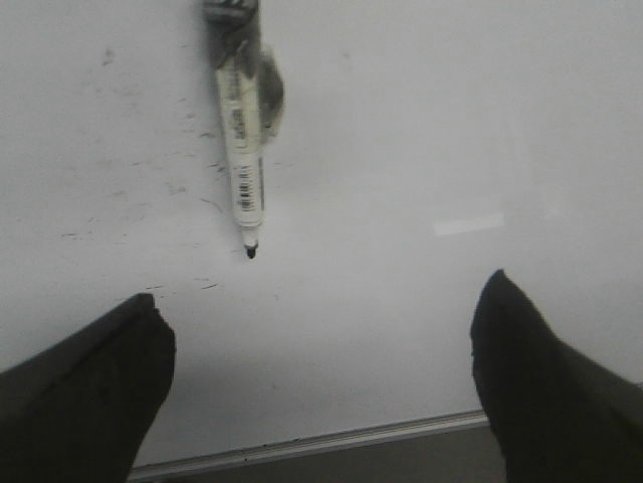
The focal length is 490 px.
Is the surface at (580, 444) or is the marker @ (241, 152) the farther one from the camera?
The marker @ (241, 152).
need distance the marker @ (241, 152) to the surface at (221, 391)
Around 174 mm.
how far is it the surface at (167, 304) to the surface at (223, 342)
Around 42 mm.
